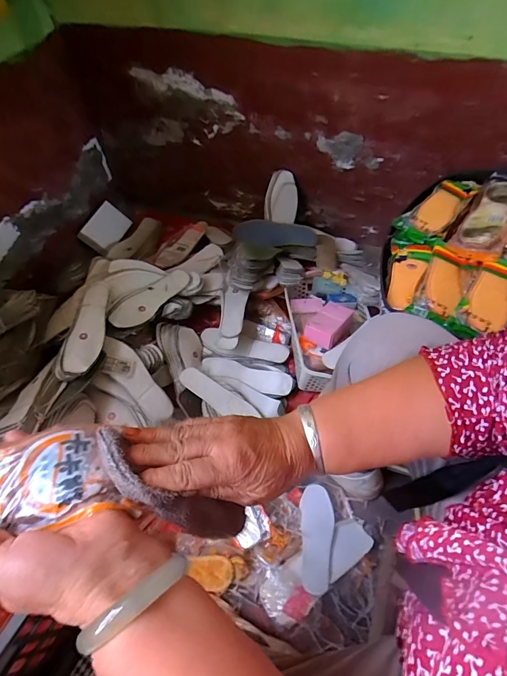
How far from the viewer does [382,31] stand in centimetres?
72.4

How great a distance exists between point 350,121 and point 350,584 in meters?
0.995

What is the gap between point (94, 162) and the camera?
1.179m

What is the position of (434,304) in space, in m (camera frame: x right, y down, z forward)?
(0.307, -0.056, 0.637)

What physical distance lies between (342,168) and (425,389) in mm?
848

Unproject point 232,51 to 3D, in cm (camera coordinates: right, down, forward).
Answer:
(-4.8, -67.1, 87.3)

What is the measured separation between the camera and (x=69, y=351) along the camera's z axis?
757 mm

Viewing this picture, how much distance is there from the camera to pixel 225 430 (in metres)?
0.311

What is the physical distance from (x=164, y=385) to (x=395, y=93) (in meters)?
0.832

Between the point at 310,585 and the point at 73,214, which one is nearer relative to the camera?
the point at 310,585

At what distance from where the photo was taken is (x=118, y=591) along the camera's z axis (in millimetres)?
237

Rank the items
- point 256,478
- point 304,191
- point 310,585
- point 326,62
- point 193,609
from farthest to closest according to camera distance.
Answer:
point 304,191, point 326,62, point 310,585, point 256,478, point 193,609

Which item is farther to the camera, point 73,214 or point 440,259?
point 73,214

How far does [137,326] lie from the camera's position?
86.8cm

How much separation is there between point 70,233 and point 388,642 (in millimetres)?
1201

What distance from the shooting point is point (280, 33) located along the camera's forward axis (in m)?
0.826

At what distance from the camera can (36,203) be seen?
39.13 inches

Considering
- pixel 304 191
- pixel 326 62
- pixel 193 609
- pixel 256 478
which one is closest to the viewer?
pixel 193 609

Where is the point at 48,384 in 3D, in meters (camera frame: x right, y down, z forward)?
(-0.398, 0.091, 0.747)

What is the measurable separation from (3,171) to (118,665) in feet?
3.343

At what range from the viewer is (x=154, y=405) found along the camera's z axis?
0.809m

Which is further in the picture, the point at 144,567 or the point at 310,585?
the point at 310,585

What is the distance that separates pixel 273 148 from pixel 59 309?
0.692 metres
